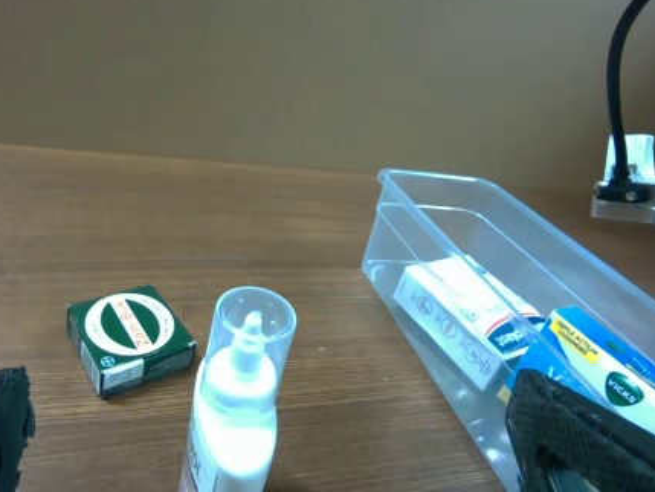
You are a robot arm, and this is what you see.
- What horizontal direction, left or right, takes the container near (449, 216) to the bottle in this picture?
- left
- Compared to the container near (449, 216), does the green box near (135, 344) lie to the left or the right in this wrist-camera image?
- left
- Picture-wise, does getting the green box near (135, 344) to the container near (449, 216) require moving it down or up?
- up
- Which is true of the container near (449, 216) compared with the green box near (135, 344): it is farther from the camera, or it is closer to the camera?
- farther
- i need to know: does the green box near (135, 344) go farther from the camera or closer to the camera when it's moved to the bottle?
- closer
- In the photo, compared with the bottle, is the container near (449, 216) down or up?
- up
